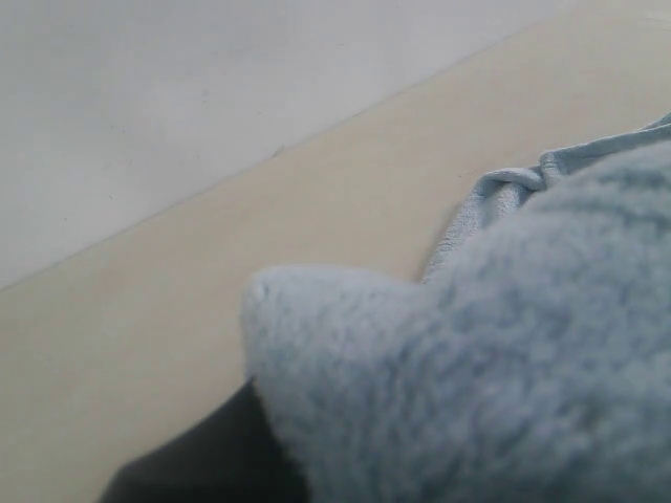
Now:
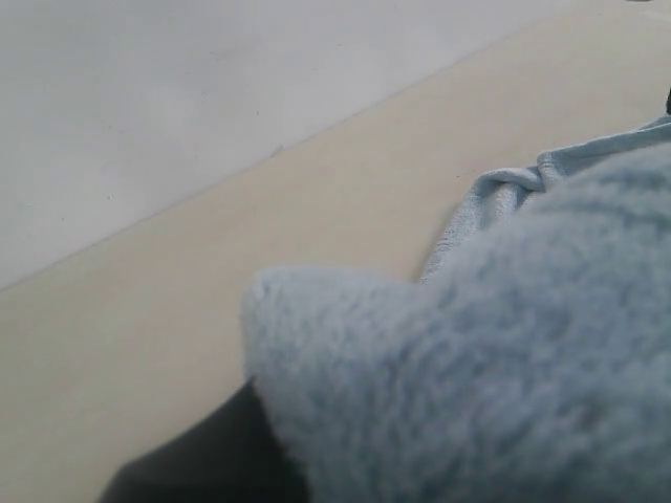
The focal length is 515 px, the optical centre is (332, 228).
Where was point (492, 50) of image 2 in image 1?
[494, 51]
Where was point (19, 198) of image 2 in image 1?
[20, 198]
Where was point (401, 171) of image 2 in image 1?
[402, 171]
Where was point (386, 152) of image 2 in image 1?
[388, 152]
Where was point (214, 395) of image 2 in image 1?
[214, 396]
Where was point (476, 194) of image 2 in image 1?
[479, 194]
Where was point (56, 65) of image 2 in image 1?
[57, 65]
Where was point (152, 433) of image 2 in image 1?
[152, 433]
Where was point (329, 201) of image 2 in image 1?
[331, 202]
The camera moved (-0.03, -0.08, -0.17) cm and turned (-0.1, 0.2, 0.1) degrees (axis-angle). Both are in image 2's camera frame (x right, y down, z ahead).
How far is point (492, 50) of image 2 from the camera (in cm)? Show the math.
In image 1: (494, 51)
Lens distortion: small
Without the rotation = (494, 51) rotated by (0.1, -0.2, -0.1) degrees = (492, 50)
Disparity in x = 492 - 492 = 0 px, too small to triangulate
Estimated depth ≈ 84.5 cm
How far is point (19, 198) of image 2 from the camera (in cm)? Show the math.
In image 1: (20, 198)
Lens distortion: small
Without the rotation = (20, 198) rotated by (0.1, -0.2, -0.1) degrees = (17, 198)
Disparity in x = 17 - 19 = -2 px, too small to triangulate
Estimated depth ≈ 56.3 cm
